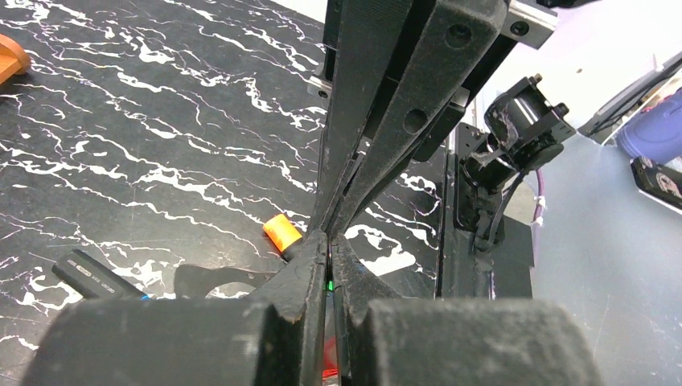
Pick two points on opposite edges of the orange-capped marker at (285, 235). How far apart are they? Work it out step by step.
True span ≈ 2.6 cm
Endpoints: (274, 243), (296, 228)
Apparent span = √((296 − 274)² + (243 − 228)²) = 27 px
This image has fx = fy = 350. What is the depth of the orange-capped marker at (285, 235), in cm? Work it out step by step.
Distance = focal length × true span / apparent span = 350 × 2.6 / 27 = 33.7 cm
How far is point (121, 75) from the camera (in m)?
0.406
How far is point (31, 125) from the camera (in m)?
0.341
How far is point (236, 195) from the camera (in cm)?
36.6
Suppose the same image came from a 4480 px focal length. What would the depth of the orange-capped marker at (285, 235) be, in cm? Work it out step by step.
Distance = focal length × true span / apparent span = 4480 × 2.6 / 27 = 431.4 cm
